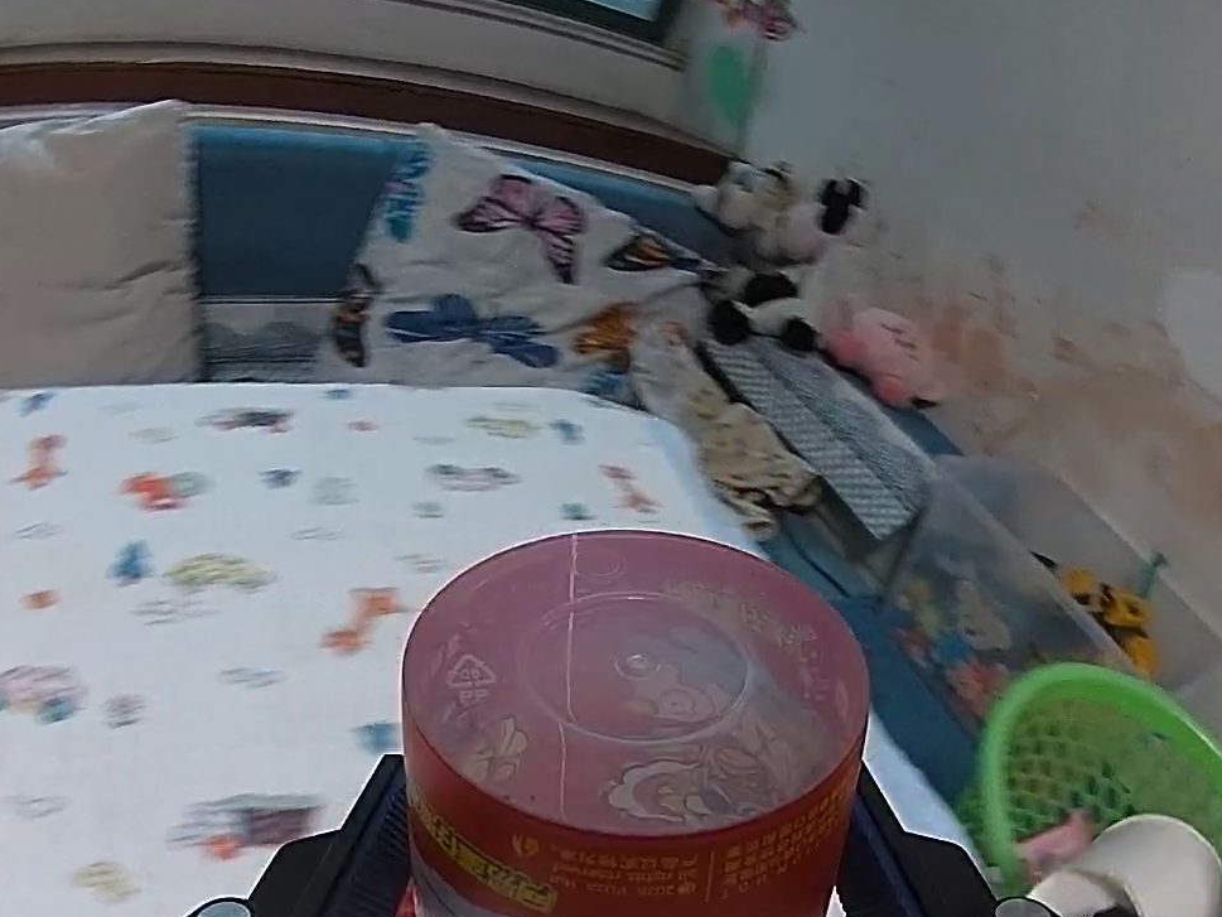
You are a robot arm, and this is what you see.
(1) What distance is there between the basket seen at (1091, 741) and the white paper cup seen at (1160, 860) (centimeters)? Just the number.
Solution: 28.9
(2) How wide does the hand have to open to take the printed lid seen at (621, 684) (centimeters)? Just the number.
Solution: 5.8
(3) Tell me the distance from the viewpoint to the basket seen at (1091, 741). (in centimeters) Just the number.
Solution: 47.4
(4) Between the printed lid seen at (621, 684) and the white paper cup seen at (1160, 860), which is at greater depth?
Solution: white paper cup
